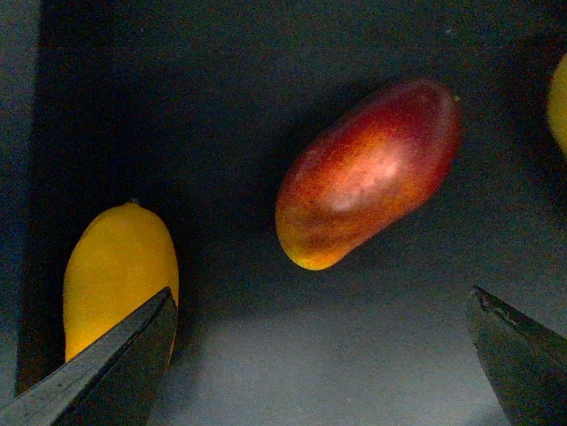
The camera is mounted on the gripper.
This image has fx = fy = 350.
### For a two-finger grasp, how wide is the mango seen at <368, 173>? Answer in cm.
5.8

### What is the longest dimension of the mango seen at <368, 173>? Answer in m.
0.109

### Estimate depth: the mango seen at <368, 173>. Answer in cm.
16.0

